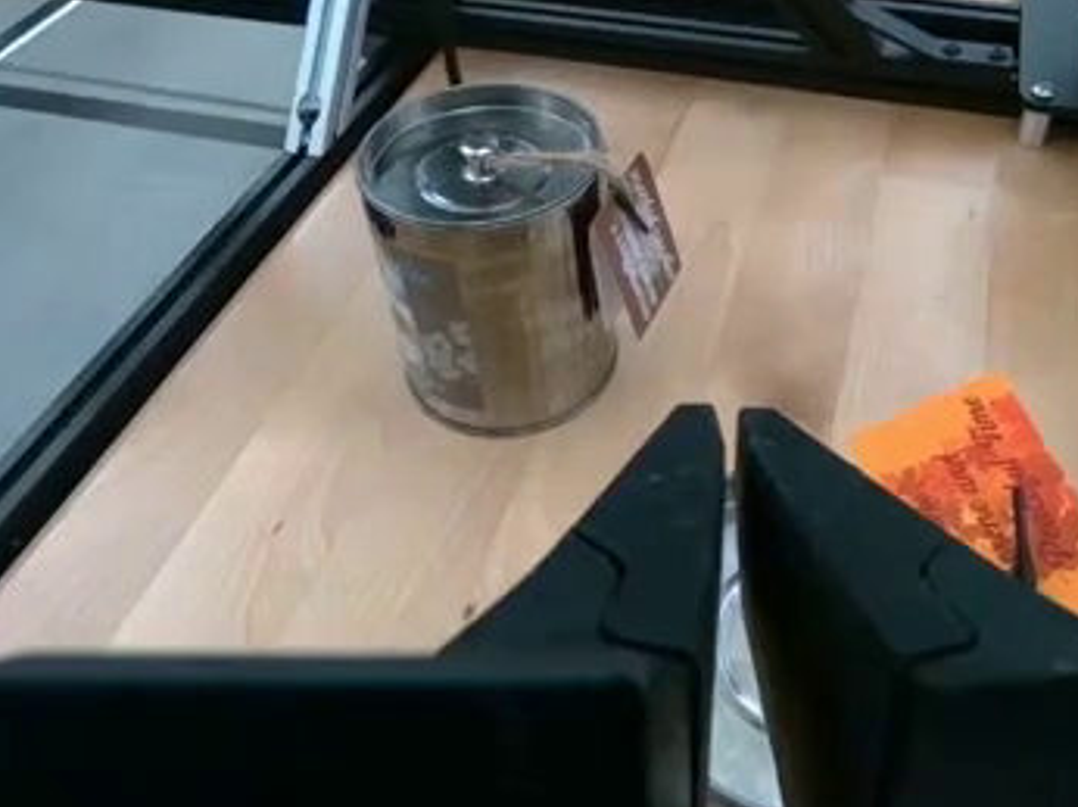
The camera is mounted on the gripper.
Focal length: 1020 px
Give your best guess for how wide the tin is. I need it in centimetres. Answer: Approximately 8.8 cm.
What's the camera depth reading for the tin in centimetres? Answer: It's 29.0 cm away.
